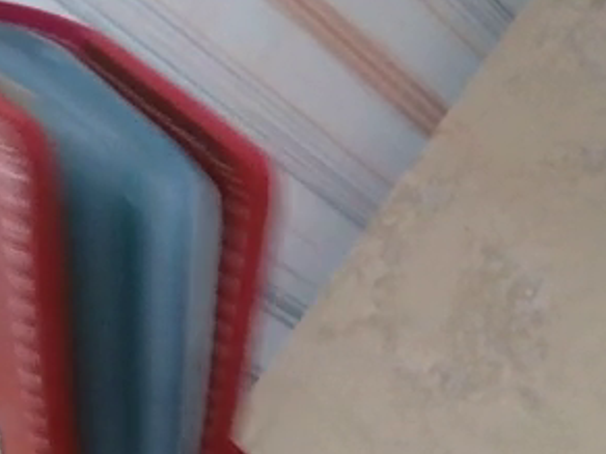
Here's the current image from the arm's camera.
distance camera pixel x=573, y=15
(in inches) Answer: 25.2 in
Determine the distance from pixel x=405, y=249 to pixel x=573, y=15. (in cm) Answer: 22.1 cm
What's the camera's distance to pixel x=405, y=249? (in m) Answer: 0.643 m
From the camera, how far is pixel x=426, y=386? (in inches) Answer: 21.0 in
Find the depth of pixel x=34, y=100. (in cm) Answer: 9.4 cm
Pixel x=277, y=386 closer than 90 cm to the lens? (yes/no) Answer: Yes
